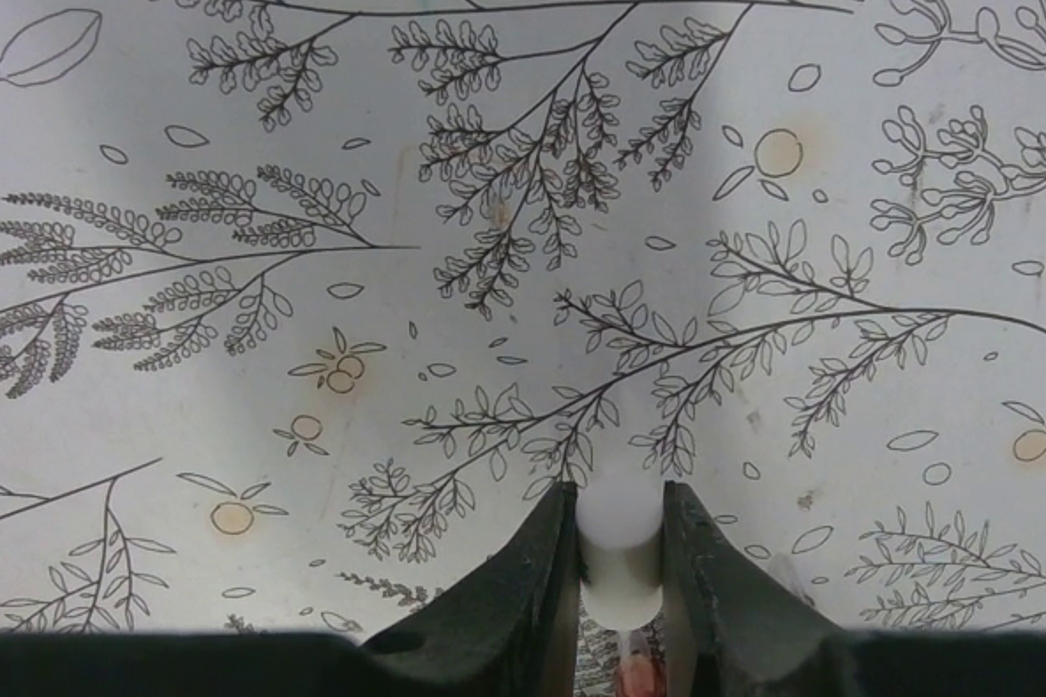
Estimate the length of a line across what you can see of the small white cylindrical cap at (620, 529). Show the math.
True size ≈ 2.8 cm
Opposite edges: (620, 473), (620, 629)
Apparent size = 629 − 473 = 156 px
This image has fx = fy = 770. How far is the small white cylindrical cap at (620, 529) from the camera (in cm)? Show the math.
Distance from the camera = focal length × true size / apparent size = 770 × 2.8 / 156 = 13.8 cm
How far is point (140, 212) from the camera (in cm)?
13.7
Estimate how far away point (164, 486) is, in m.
0.16
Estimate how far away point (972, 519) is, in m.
0.18
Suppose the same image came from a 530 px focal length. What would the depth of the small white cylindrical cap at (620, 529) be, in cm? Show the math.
Distance from the camera = focal length × true size / apparent size = 530 × 2.8 / 156 = 9.5 cm
